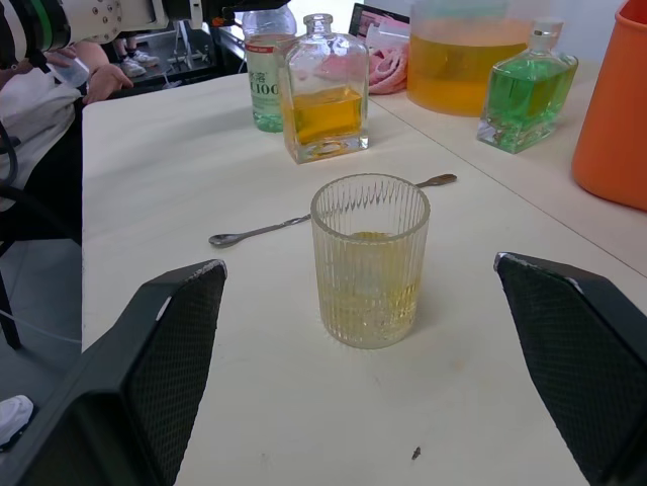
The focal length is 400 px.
Question: Taking depth into account, what's the distance between the surface at (557, 365) and the surface at (316, 175)?
Answer: 36.8 cm

Question: Not the pixel distance, the real one: how far is the surface at (527, 95) from the surface at (402, 98)?
Answer: 20.0 cm

Question: Depth to the surface at (511, 51), please.
Answer: 47.9 cm

Question: What distance is the surface at (527, 95) from the camera at?
Answer: 41.4 cm

Question: Could you estimate how far the surface at (402, 98) is from the camera?
Answer: 57.9 cm

Question: Could you check which is nearer to the camera, the surface at (282, 325) or the surface at (316, 175)?
Answer: The surface at (282, 325)

